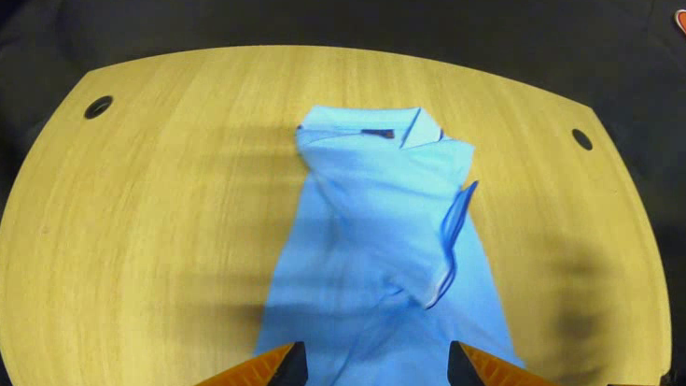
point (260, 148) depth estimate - 330 mm
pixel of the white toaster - Not in view
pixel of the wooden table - (155, 237)
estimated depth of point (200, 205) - 287 mm
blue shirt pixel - (379, 293)
